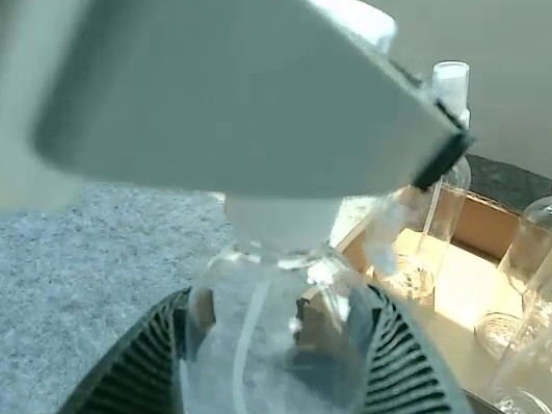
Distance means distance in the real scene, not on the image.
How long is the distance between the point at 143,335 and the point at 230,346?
19 millimetres

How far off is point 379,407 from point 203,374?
42 millimetres

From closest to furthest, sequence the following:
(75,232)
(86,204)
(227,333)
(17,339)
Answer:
(227,333) < (17,339) < (75,232) < (86,204)

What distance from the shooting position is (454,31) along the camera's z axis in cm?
41.3

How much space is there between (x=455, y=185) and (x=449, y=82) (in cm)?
6.2

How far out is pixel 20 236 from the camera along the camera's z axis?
33.0cm

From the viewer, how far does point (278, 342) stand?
105mm

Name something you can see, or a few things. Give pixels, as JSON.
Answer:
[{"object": "clear bottle", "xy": [263, 372]}]

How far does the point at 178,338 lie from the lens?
105mm

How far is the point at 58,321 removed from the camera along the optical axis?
0.272 metres

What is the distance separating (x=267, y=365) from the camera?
107mm

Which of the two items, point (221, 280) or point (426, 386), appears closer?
point (426, 386)

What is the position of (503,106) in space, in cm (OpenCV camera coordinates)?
(20.6, -9.1, 41.8)

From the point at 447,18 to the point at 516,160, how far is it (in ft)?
0.479

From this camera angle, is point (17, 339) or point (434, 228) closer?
point (17, 339)

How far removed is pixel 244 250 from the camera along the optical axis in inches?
4.17

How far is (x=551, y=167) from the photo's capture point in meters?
0.418

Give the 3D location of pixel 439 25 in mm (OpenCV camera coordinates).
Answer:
(147, -164, 419)
